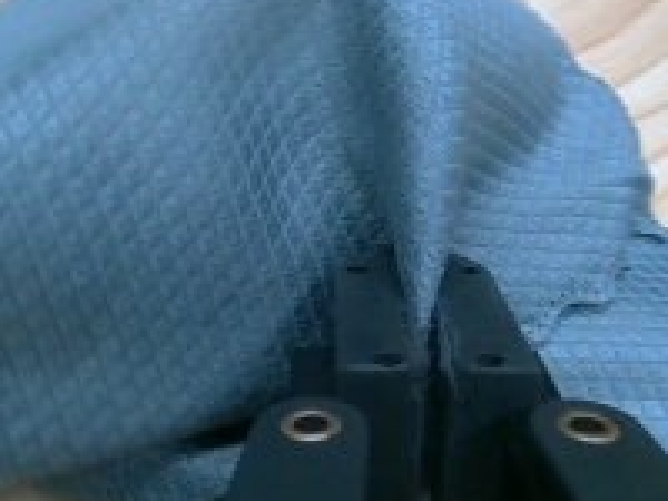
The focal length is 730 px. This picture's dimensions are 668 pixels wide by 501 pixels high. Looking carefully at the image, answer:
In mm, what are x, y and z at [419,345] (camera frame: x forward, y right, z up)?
(87, 10, -11)

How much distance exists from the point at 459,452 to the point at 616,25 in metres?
0.128

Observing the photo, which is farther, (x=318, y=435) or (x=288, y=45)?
(x=288, y=45)

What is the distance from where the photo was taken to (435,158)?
9.6 cm

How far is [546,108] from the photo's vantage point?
0.127m

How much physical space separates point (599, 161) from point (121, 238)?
0.086 m

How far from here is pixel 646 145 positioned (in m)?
0.146

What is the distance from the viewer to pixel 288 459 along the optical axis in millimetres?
65

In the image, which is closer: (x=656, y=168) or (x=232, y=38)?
(x=232, y=38)

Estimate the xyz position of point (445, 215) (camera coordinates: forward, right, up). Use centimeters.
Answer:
(9.7, 1.5, 0.5)

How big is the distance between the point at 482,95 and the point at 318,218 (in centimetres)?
3.1

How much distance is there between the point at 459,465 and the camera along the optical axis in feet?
0.252

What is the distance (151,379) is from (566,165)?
0.264 feet

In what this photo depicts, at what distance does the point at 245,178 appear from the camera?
0.092 m

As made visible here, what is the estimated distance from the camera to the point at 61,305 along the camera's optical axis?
0.081 m

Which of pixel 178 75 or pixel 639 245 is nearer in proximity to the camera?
pixel 178 75

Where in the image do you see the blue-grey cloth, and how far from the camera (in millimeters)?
(178, 232), 86 millimeters

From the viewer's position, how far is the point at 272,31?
0.314 feet
